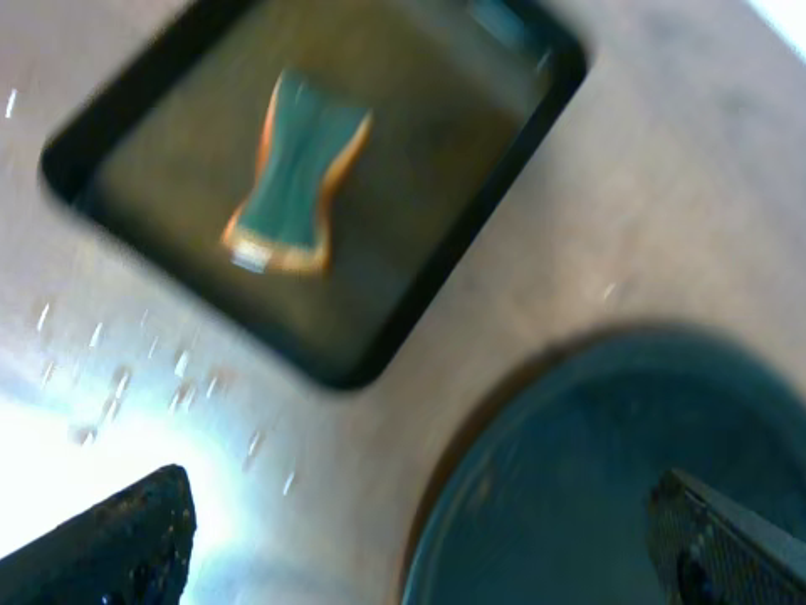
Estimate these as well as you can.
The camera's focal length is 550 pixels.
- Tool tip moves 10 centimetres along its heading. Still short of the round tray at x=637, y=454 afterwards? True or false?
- True
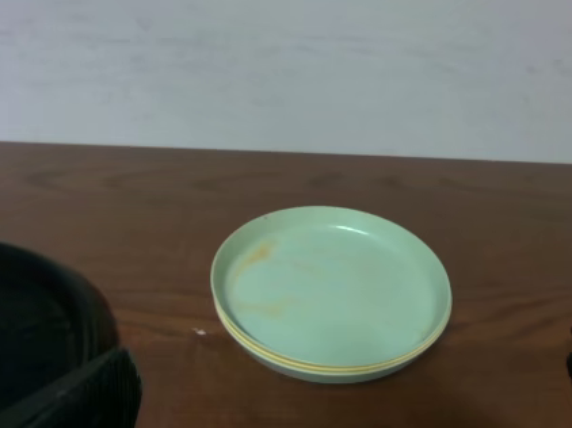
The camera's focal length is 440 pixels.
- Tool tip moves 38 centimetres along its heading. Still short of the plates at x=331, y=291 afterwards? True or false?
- False
